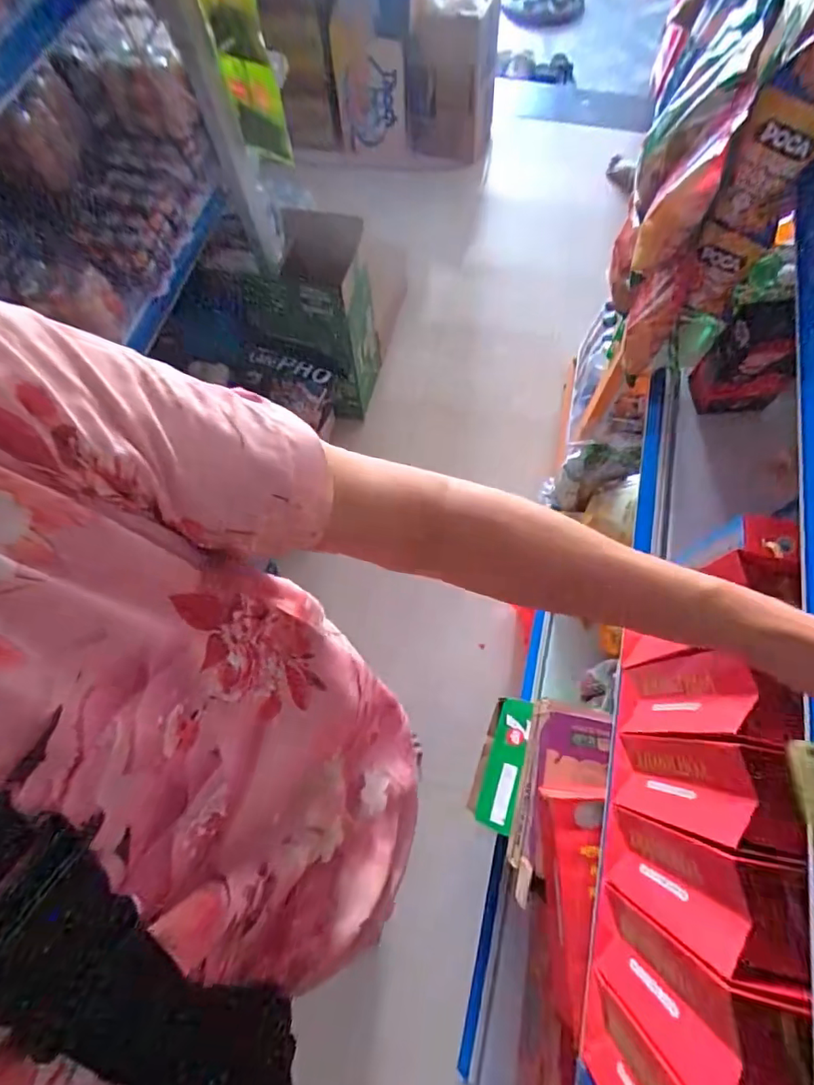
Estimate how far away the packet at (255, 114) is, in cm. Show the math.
Edges: (220, 52), (291, 163)
Actual size: about 26.3 cm
Size in pixels = sqrt((291 - 220)^2 + (163 - 52)^2) = 132 px
Focal length: about 510 px
Distance from the camera = focal length * actual size / size in pixels = 510 * 26.3 / 132 = 101.6 cm
